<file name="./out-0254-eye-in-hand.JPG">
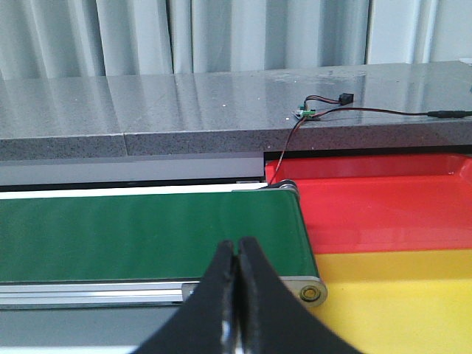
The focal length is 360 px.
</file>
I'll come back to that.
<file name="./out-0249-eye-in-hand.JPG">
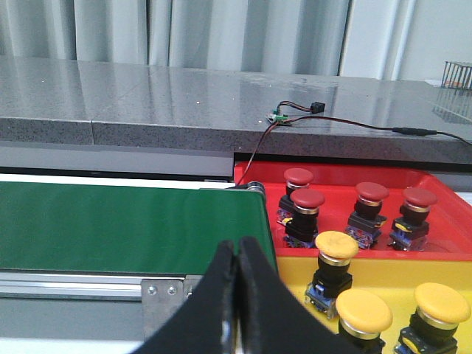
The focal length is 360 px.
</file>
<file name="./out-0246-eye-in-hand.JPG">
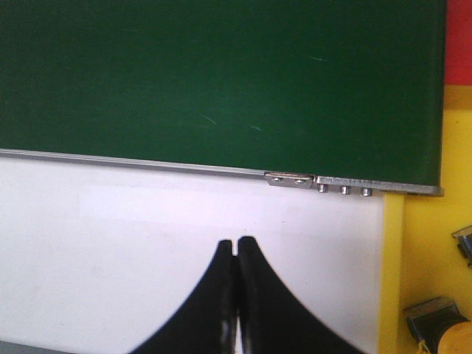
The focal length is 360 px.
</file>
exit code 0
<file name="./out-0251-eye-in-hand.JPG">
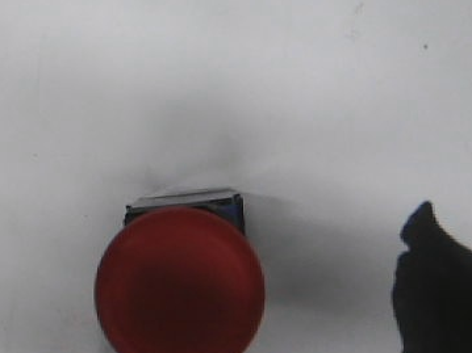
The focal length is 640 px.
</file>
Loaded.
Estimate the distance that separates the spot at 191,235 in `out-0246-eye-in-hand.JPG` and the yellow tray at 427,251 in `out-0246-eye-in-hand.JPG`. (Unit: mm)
around 192 millimeters
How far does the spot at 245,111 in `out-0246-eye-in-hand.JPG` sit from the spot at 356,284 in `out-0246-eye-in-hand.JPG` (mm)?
around 165 millimeters
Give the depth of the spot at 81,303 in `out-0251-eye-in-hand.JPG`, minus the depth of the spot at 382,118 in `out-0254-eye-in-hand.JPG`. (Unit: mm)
-353 millimeters
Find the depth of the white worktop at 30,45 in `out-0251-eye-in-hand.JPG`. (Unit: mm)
around 213 millimeters
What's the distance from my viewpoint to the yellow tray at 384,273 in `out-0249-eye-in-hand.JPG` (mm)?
around 386 millimeters
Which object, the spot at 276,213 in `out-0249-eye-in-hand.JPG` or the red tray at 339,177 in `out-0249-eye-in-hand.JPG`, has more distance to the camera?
the red tray at 339,177 in `out-0249-eye-in-hand.JPG`
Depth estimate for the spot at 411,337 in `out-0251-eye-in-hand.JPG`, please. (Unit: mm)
around 121 millimeters
